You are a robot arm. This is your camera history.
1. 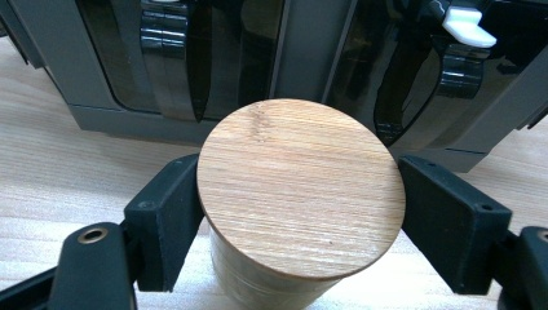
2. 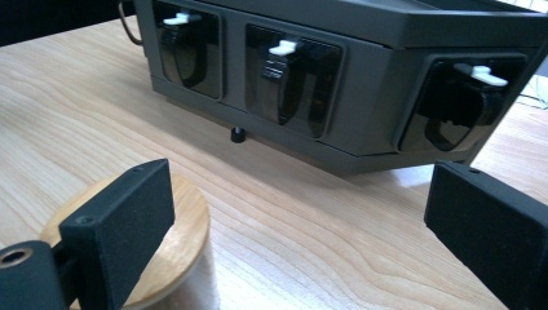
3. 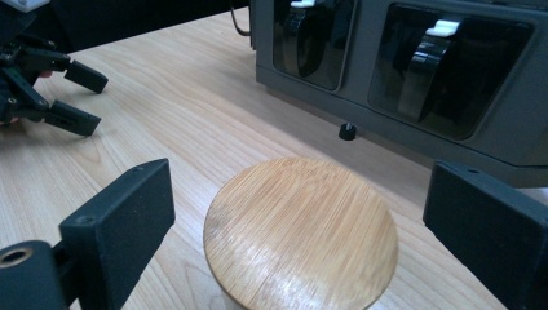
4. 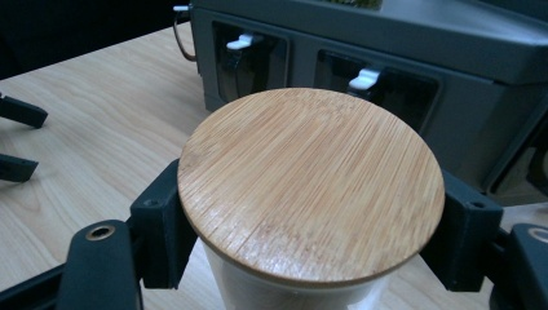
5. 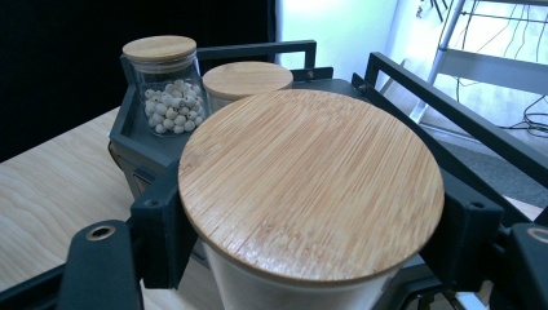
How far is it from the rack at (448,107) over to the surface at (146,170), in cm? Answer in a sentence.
Taking depth into account, the rack at (448,107) and the surface at (146,170) are 27 centimeters apart.
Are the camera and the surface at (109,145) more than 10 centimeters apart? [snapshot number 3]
yes
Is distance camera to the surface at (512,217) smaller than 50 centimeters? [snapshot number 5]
yes
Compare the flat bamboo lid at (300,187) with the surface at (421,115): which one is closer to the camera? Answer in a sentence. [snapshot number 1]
For the flat bamboo lid at (300,187) versus the surface at (421,115), closer to the camera is the flat bamboo lid at (300,187).
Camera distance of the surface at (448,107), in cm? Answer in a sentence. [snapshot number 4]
The camera is separated from the surface at (448,107) by 17 centimeters.
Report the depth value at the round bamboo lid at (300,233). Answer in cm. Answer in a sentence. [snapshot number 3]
The range from the camera to the round bamboo lid at (300,233) is 10 centimeters.
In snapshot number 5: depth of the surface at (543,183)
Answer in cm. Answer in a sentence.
The distance between the lens and the surface at (543,183) is 18 centimeters.
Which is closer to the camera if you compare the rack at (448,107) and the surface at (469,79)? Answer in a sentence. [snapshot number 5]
Of the rack at (448,107) and the surface at (469,79), the camera is closer to the rack at (448,107).
